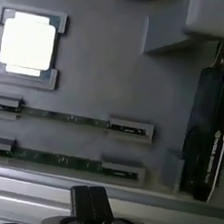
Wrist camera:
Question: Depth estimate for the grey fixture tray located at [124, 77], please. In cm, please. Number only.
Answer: 31.1

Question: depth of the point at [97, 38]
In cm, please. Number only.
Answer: 30.6

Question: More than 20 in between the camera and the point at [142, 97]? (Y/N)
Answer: N

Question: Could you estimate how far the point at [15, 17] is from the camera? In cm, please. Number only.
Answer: 28.5

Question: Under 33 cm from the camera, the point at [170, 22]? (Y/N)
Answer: Y

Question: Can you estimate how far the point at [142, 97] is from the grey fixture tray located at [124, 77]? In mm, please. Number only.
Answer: 23

